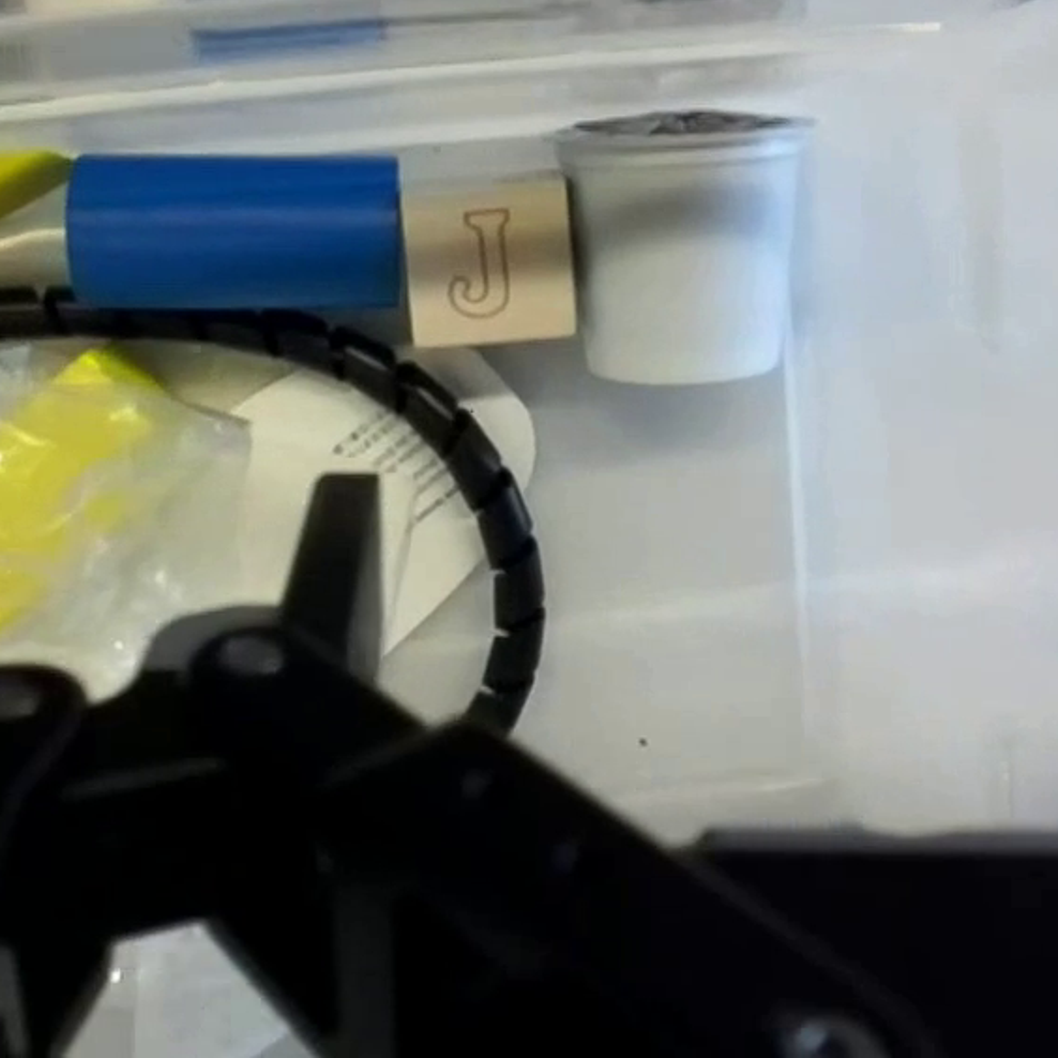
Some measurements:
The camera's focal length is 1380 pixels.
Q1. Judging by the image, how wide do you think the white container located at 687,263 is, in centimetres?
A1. 4.4

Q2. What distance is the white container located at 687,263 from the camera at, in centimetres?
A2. 27.0

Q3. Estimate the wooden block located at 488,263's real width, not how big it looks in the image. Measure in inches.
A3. 1.2

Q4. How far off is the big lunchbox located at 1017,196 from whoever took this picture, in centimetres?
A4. 29.2

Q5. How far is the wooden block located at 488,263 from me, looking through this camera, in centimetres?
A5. 26.2

